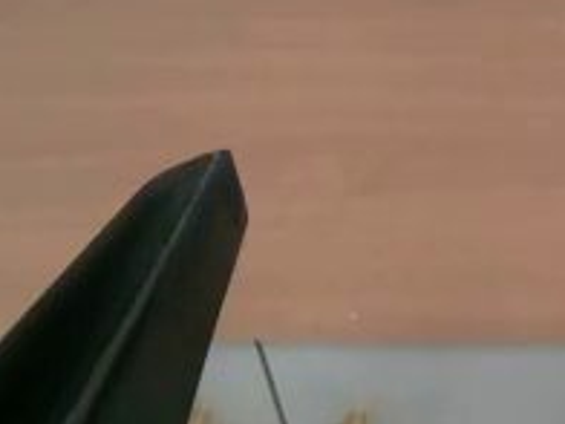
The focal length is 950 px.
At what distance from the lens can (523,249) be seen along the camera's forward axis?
1.288 ft

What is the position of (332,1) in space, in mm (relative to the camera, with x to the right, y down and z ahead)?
(31, -126, 568)

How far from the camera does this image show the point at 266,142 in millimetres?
479

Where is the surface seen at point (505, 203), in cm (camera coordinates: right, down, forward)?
(10.0, -0.4, 41.5)

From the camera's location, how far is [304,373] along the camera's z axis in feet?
1.313

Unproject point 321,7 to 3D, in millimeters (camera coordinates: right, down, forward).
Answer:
(24, -122, 567)

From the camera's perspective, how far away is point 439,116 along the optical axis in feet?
1.540

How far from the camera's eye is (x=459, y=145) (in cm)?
45.2

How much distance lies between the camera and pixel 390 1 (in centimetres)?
55.9

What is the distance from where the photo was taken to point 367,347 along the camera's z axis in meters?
0.378

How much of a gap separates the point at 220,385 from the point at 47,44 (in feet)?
0.840

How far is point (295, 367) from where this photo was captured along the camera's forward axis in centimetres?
39.9

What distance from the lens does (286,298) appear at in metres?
0.399
